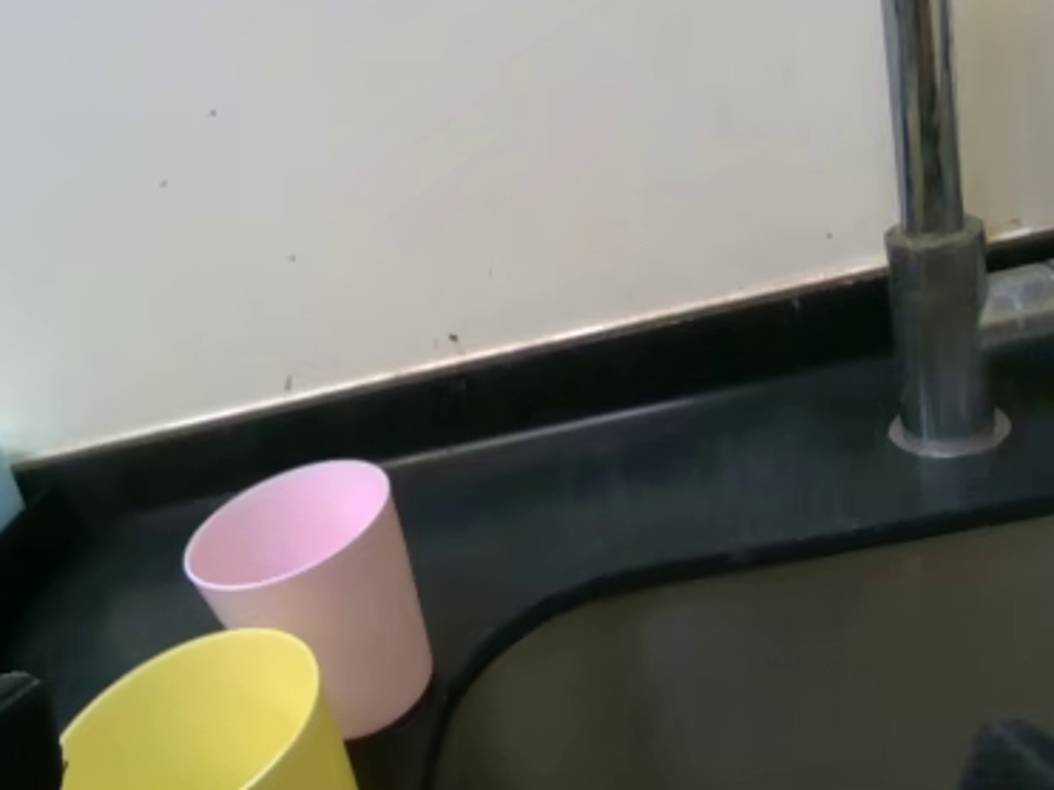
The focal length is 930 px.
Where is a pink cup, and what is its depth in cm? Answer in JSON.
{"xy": [313, 598], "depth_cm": 30.8}
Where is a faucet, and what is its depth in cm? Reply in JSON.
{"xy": [970, 311], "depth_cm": 37.9}
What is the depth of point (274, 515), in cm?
35.9
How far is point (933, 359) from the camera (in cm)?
39.0
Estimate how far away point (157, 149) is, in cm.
47.3
